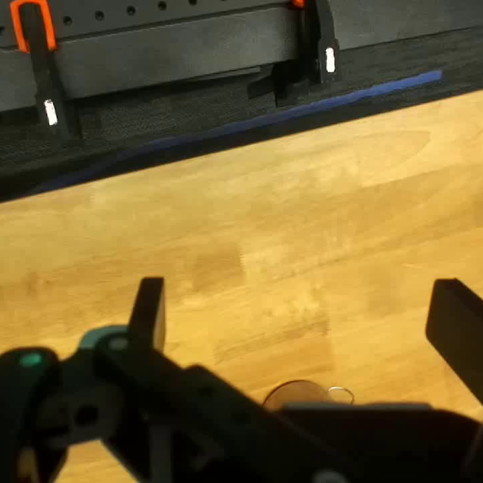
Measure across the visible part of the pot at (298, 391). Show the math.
Real size ≈ 9.6 cm
Edge pixels: (265, 397), (348, 389)
Size in pixels = √((348 − 265)² + (397 − 389)²) = 83 px
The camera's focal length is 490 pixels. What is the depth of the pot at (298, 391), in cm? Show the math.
Depth = focal length × real size ÷ size in pixels = 490 × 9.6 ÷ 83 = 56.7 cm
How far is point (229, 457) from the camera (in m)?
0.077
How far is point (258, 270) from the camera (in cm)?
51.8
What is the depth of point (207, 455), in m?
0.083
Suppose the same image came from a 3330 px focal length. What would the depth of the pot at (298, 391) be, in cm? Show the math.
Depth = focal length × real size ÷ size in pixels = 3330 × 9.6 ÷ 83 = 385.2 cm
